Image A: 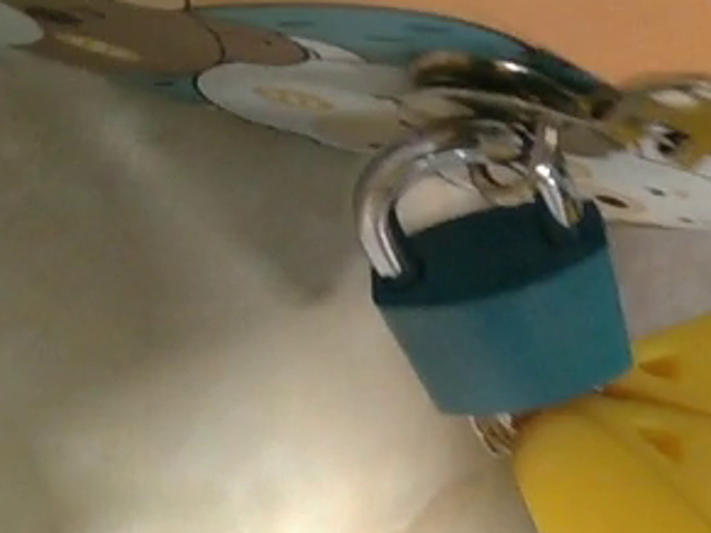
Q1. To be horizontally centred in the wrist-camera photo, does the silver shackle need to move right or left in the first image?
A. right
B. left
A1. B.

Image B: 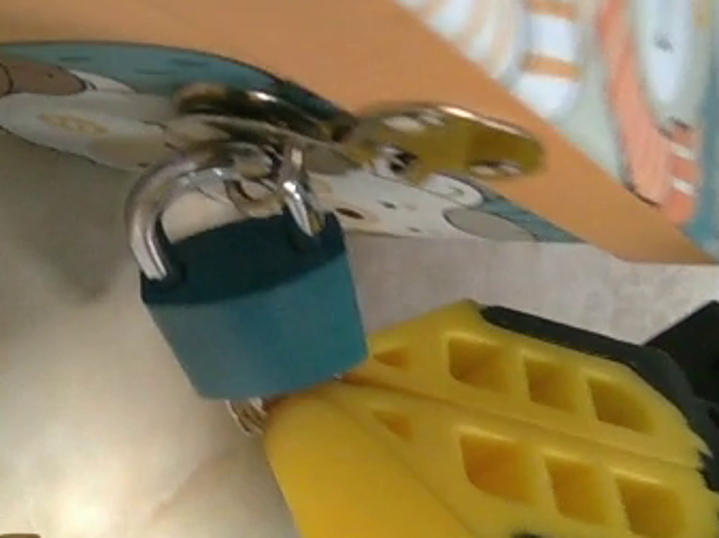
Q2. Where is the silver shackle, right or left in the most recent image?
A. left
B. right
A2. A.

